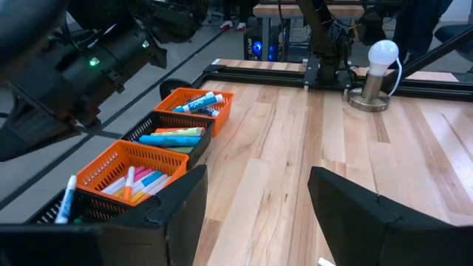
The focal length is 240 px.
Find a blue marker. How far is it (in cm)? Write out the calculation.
Pixel: (157, 140)
Endpoints: (139, 140), (198, 141)
Size in pixels = sqrt((198 - 139)^2 + (141 - 140)^2) = 59 px
Physical size ≈ 11.0 cm
Distance = focal length * physical size / size in pixels = 240 * 11.0 / 59 = 44.7 cm
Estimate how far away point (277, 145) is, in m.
0.492
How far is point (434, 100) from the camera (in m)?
0.599
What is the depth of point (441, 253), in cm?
4.6
